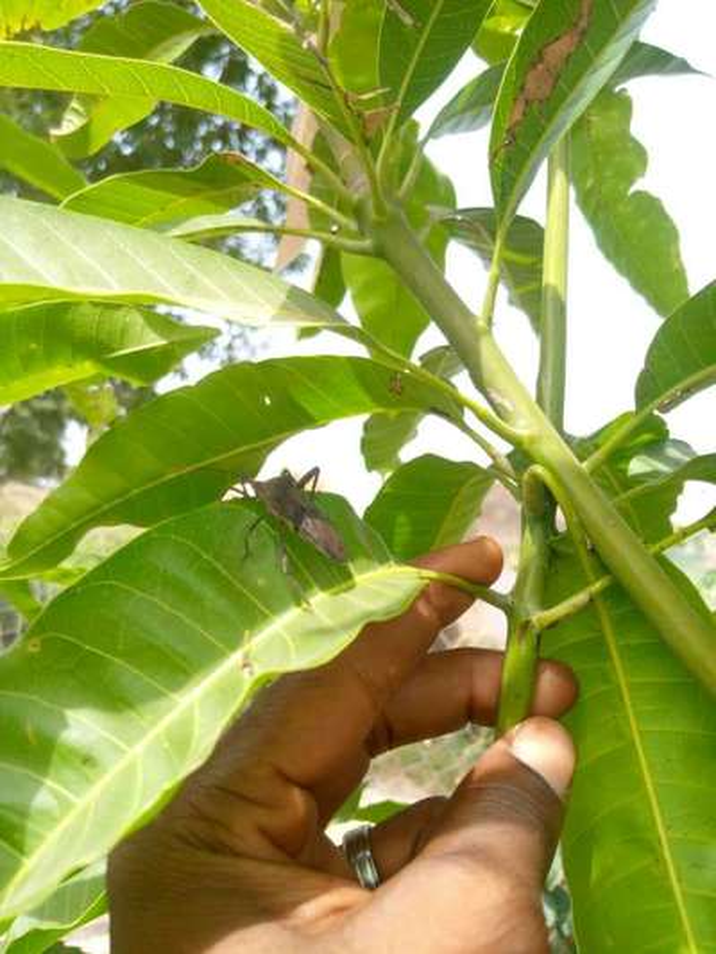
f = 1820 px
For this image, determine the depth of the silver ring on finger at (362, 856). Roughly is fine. Approximately 57 cm
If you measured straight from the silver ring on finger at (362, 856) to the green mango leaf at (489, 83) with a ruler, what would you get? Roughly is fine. Approximately 25 cm
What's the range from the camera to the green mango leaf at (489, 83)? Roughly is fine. Approximately 60 cm
